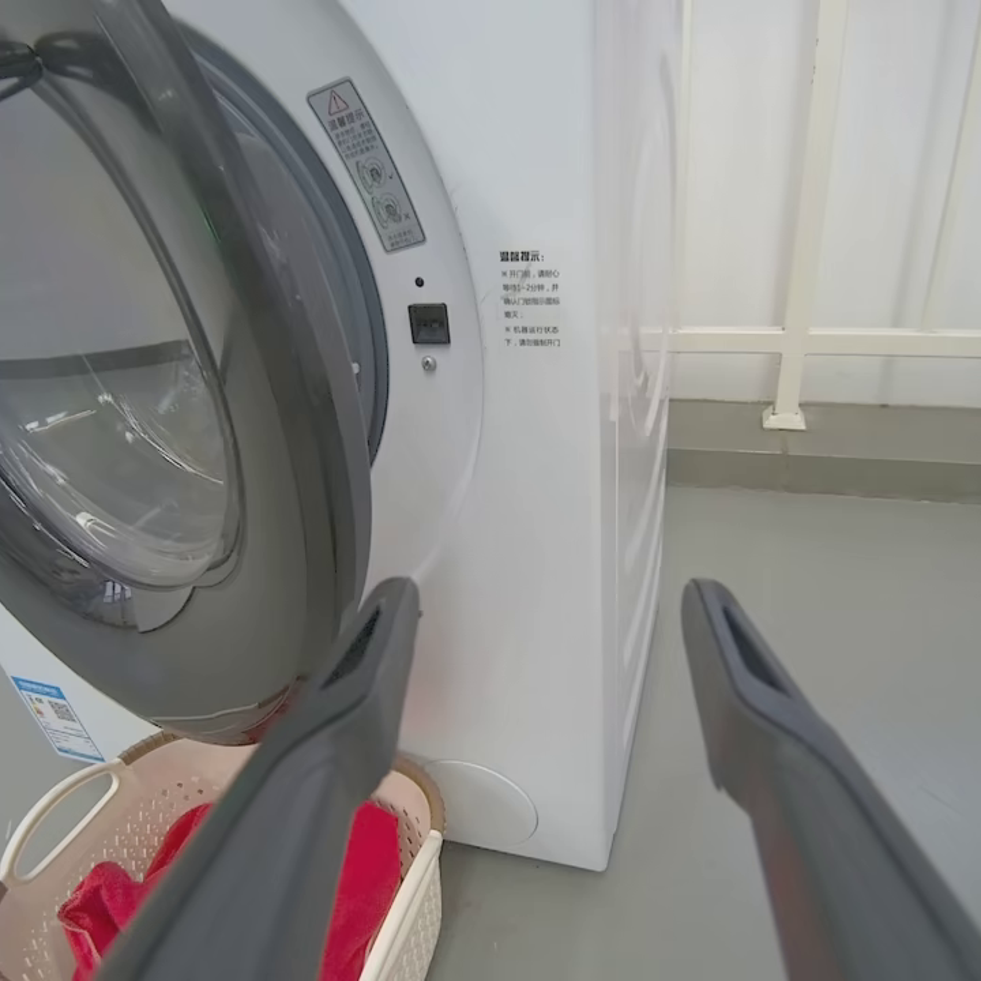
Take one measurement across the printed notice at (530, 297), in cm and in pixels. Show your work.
Physical span ≈ 4.7 cm
Edges: (529, 250), (532, 351)
Span in the image = √((532 − 529)² + (351 − 250)²) = 101 px
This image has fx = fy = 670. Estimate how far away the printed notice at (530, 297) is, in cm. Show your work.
Distance = focal length × physical span / span in the image = 670 × 4.7 / 101 = 31.2 cm
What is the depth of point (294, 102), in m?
0.326
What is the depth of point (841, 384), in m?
1.194
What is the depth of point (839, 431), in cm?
113.7
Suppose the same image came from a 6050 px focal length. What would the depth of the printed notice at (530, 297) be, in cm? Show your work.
Distance = focal length × physical span / span in the image = 6050 × 4.7 / 101 = 281.5 cm
